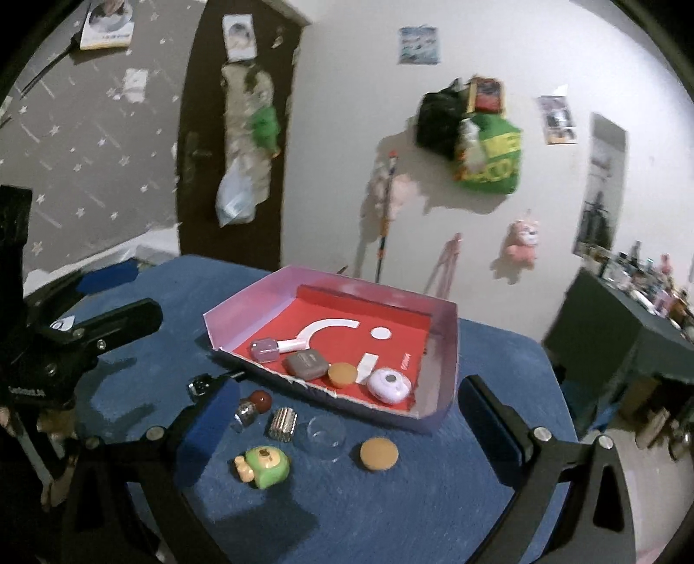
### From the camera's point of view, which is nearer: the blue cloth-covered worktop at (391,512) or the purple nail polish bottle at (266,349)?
The blue cloth-covered worktop is the nearer one.

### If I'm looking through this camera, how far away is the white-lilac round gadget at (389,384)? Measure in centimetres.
The depth is 30.1 cm.

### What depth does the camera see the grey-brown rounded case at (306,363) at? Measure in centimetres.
32.9 cm, roughly.

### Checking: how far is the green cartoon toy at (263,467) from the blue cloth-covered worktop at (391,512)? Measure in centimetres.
12.0 cm or so.

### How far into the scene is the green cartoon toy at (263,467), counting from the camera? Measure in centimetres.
Estimated at 18.3 cm.

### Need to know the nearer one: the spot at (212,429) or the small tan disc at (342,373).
The spot at (212,429) is closer.

